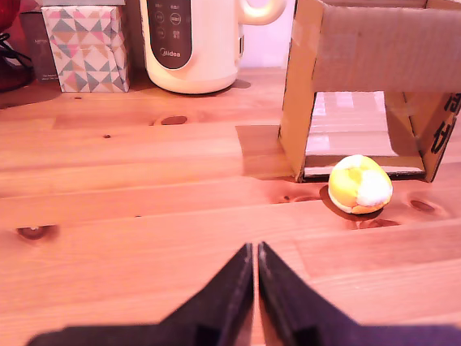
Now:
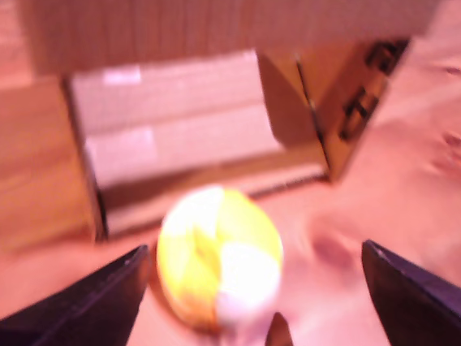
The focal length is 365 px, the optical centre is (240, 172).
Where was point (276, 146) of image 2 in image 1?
[393, 153]
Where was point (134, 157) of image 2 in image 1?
[318, 147]
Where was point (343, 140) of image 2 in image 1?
[433, 153]
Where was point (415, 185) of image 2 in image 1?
out of view
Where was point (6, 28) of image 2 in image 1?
[246, 99]
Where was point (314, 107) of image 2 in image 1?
[418, 138]
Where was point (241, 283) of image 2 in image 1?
[370, 187]
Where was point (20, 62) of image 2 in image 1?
[255, 113]
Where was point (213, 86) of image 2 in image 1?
[359, 122]
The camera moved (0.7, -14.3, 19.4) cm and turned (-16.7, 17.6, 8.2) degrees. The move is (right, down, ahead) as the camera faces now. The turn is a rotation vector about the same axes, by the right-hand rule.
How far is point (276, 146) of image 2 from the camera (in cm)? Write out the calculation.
Match in image 1: (393, 153)
Lens distortion: small
Corrected for the turn = (393, 153) rotated by (16.7, -17.6, -8.2) degrees = (266, 33)
Disparity in y = 33 − 146 = -113 px
Pixels from centre = 33 − 172 = -139 px
Depth = (focal length × move down − pixels from centre × move ahead) / disparity = (365 × (-14.3) − (-139) × 19.4) / (-113) = (-5219.5 − (-2696.6)) / (-113) = -2522.9 / (-113) = 22.3 cm
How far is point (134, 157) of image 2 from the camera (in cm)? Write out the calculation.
Match in image 1: (318, 147)
Lens distortion: small
Corrected for the turn = (318, 147) rotated by (16.7, -17.6, -8.2) degrees = (193, 32)
Disparity in y = 32 − 157 = -125 px
Pixels from centre = 32 − 172 = -140 px
Depth = (focal length × move down − pixels from centre × move ahead) / disparity = (365 × (-14.3) − (-140) × 19.4) / (-125) = (-5219.5 − (-2716)) / (-125) = -2503.5 / (-125) = 20.0 cm
